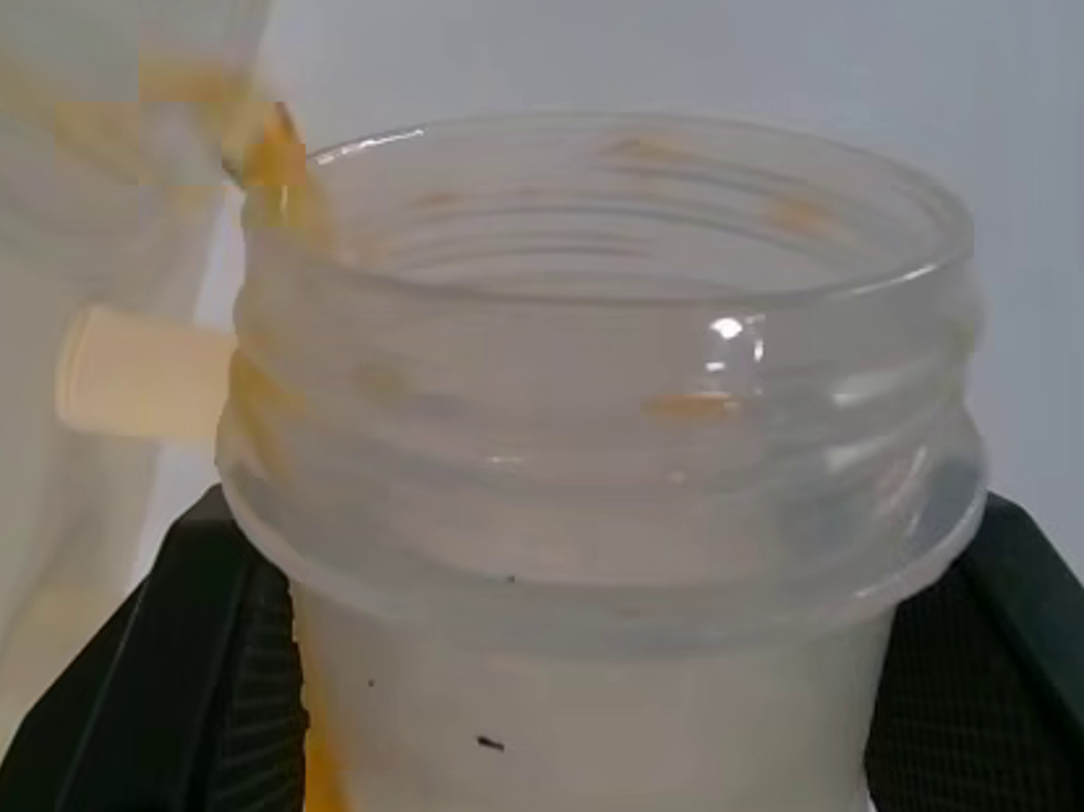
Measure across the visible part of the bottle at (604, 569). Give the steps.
Physical size ≈ 4.6 cm
Endpoints: (283, 569), (944, 569)
Apparent size = 944 - 283 = 661 px
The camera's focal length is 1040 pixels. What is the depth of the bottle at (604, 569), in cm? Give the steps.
Depth = focal length * physical size / apparent size = 1040 * 4.6 / 661 = 7.2 cm
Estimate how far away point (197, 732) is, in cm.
6.1
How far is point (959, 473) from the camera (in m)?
0.078
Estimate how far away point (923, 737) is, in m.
0.074
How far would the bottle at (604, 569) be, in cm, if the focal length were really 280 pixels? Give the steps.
Depth = focal length * physical size / apparent size = 280 * 4.6 / 661 = 1.9 cm
